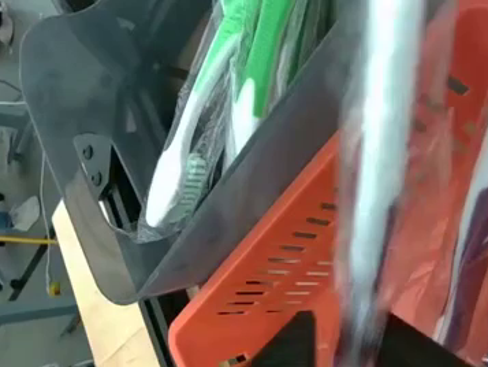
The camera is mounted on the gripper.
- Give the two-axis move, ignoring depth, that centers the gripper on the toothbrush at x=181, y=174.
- 2.1 in to the left and 1.0 in up.
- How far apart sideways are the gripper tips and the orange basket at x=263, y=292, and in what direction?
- 0.9 in to the left.
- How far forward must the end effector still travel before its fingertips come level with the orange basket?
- ~2.2 in.
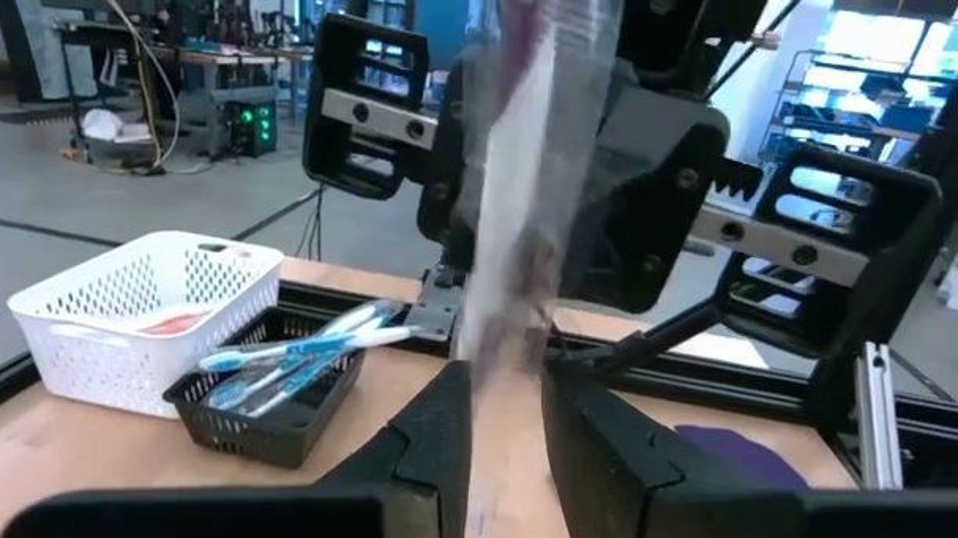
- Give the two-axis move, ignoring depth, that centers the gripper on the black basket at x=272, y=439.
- 5.6 in to the left and 6.7 in down.
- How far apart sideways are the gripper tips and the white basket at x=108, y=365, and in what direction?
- 10.9 in to the left.
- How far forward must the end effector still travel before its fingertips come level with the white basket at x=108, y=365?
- ~9.6 in.
